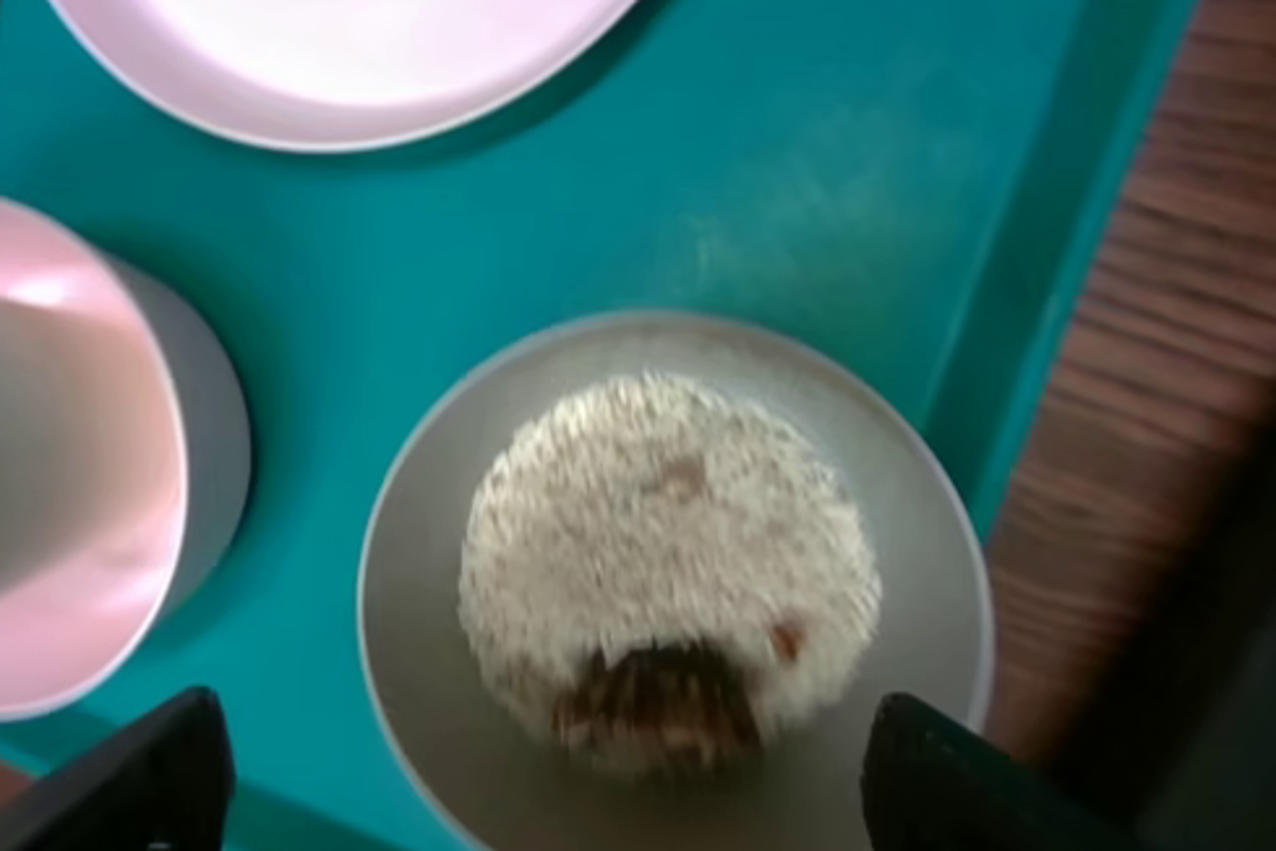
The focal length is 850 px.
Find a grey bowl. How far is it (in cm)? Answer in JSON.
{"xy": [755, 836], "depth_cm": 17.0}
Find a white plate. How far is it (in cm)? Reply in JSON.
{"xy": [322, 56], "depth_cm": 20.5}
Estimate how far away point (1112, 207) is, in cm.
16.9
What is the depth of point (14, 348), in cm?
15.7
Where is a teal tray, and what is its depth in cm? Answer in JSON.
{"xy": [820, 160], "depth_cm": 19.2}
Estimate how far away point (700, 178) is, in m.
0.20
